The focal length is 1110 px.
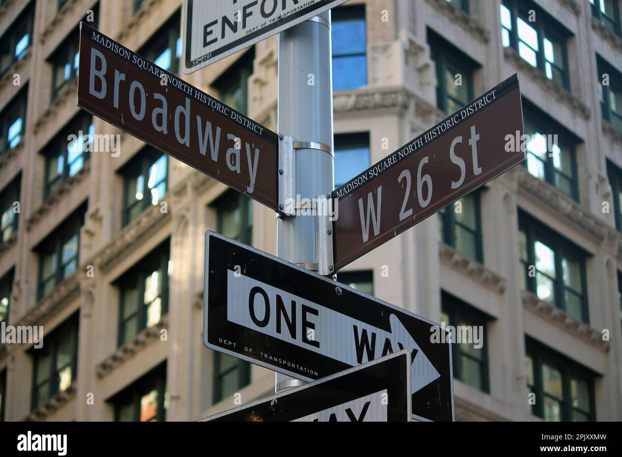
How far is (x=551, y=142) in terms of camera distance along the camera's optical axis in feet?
96.5

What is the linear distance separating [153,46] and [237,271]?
26783 millimetres

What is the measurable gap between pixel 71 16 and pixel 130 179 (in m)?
8.19

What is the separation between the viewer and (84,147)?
110ft

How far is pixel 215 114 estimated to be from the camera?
19.7 ft

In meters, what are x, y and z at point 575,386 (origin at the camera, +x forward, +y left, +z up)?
(27.91, -6.69, -3.98)

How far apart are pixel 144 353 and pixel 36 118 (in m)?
12.1

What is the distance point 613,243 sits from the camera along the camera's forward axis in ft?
99.4

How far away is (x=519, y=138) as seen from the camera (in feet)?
18.0

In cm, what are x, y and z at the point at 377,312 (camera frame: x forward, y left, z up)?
(560, -34, -43)

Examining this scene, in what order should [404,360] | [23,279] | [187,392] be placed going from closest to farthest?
[404,360]
[187,392]
[23,279]

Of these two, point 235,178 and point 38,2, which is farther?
point 38,2

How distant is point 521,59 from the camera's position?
95.6ft

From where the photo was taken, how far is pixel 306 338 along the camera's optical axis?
5.32m

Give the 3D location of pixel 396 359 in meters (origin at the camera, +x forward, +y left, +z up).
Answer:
(4.67, -0.36, -0.55)

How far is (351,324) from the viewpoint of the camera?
5491 millimetres

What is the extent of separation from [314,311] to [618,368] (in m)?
25.2

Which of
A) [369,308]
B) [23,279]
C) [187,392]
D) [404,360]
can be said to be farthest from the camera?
[23,279]

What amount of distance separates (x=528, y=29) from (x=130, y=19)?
11443 millimetres

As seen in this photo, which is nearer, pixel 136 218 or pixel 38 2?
pixel 136 218

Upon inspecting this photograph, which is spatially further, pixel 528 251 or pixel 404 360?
pixel 528 251

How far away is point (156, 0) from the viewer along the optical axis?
3103cm

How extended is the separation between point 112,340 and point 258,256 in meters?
25.2
